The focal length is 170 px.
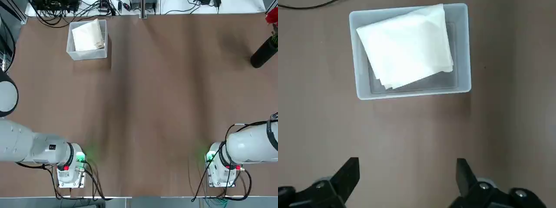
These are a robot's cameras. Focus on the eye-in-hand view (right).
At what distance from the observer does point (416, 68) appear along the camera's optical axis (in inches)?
19.43

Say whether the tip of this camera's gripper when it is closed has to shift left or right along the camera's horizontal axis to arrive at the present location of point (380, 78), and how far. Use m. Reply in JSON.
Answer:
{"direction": "left", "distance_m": 0.103}

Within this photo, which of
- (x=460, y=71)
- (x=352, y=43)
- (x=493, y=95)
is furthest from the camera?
(x=493, y=95)

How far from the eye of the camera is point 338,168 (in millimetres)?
599

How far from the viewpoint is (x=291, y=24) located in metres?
0.55

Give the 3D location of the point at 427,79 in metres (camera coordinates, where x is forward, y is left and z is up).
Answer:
(0.576, -0.032, 0.092)

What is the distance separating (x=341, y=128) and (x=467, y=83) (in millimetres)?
447

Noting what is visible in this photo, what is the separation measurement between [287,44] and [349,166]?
633 millimetres

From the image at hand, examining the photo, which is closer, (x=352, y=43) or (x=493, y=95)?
(x=352, y=43)

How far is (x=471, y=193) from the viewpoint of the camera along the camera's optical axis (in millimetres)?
90

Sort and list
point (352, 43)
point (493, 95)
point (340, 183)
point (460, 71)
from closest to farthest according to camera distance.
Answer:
point (340, 183), point (352, 43), point (460, 71), point (493, 95)

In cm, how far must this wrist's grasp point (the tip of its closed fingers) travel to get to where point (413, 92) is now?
37.4

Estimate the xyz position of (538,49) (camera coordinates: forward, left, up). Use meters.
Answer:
(0.562, -0.406, 0.192)

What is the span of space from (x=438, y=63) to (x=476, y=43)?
178mm

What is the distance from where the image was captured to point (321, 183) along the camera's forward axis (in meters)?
0.10

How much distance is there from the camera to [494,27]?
55.6 cm

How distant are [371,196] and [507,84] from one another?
0.62m

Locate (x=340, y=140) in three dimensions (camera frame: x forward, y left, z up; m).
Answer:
(0.590, 0.272, -0.119)

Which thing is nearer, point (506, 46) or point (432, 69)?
point (432, 69)

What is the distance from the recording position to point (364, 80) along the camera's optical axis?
1.739ft

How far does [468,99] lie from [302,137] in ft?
1.96

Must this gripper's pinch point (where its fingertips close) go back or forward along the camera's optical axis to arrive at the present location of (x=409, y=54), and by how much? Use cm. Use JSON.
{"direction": "forward", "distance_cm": 32.7}

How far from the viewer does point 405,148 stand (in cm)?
59.3

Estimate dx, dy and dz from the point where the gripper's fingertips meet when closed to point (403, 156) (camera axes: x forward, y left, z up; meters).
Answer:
(0.439, 0.041, -0.126)

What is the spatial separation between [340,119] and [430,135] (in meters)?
0.32

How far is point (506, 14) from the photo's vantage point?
552mm

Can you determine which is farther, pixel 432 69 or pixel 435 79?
pixel 435 79
